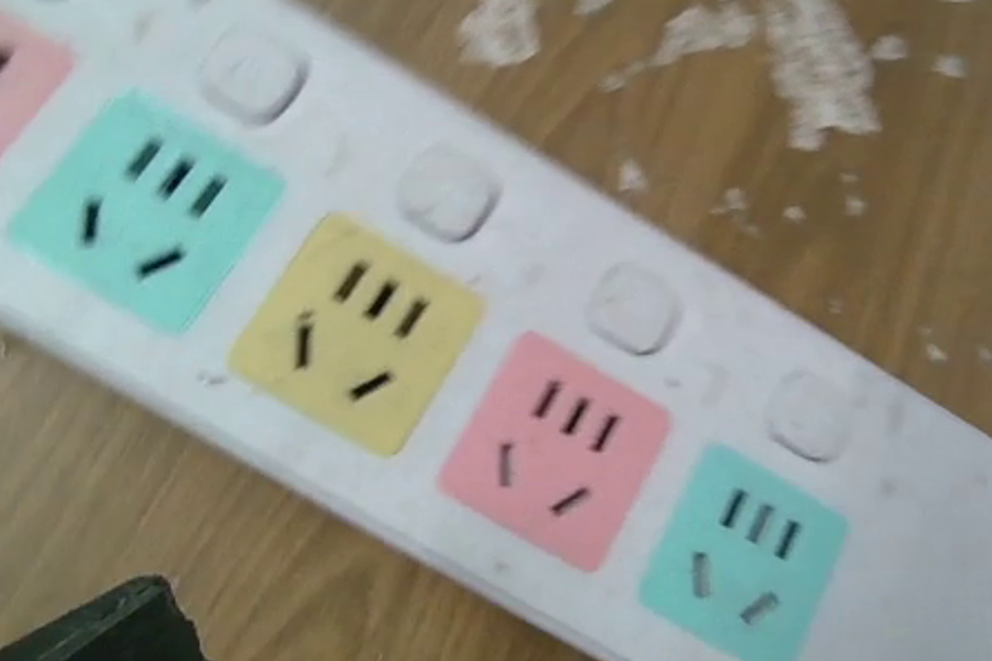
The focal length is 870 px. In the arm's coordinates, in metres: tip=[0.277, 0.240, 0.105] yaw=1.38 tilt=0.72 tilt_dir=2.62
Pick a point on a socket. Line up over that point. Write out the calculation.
Socket: pixel (358, 333)
Spot straight below the gripper: (511, 583)
Offset right in the picture: about -0.028 m
Offset up in the picture: about 0.044 m
Picture right, in the arm's axes = (cos(yaw), sin(yaw)) = (cos(1.38), sin(1.38)) = (0.190, 0.982)
Picture up, in the arm's axes = (-sin(yaw), cos(yaw)) = (-0.982, 0.190)
Move = offset right * picture right + offset up * picture up = -0.028 * (0.190, 0.982) + 0.044 * (-0.982, 0.190) = (-0.049, -0.019) m
Goal = tip + move = (0.277, 0.240) + (-0.049, -0.019) = (0.228, 0.221) m
Length of the move = sqrt((-0.049)^2 + (-0.019)^2) = 0.053 m
Lined up before moving (within 0.02 m)? 0.053 >= 0.02, so no
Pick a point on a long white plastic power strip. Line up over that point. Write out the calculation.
Long white plastic power strip: pixel (156, 167)
Spot straight below the gripper: (511, 583)
Offset right in the picture: about -0.064 m
Offset up in the picture: about 0.072 m
Picture right, in the arm's axes = (cos(yaw), sin(yaw)) = (cos(1.38), sin(1.38)) = (0.190, 0.982)
Picture up, in the arm's axes = (-sin(yaw), cos(yaw)) = (-0.982, 0.190)
Move = offset right * picture right + offset up * picture up = -0.064 * (0.190, 0.982) + 0.072 * (-0.982, 0.190) = (-0.083, -0.049) m
Goal = tip + move = (0.277, 0.240) + (-0.083, -0.049) = (0.194, 0.191) m
Length of the move = sqrt((-0.083)^2 + (-0.049)^2) = 0.096 m
Lined up before moving (within 0.02 m)? 0.096 >= 0.02, so no
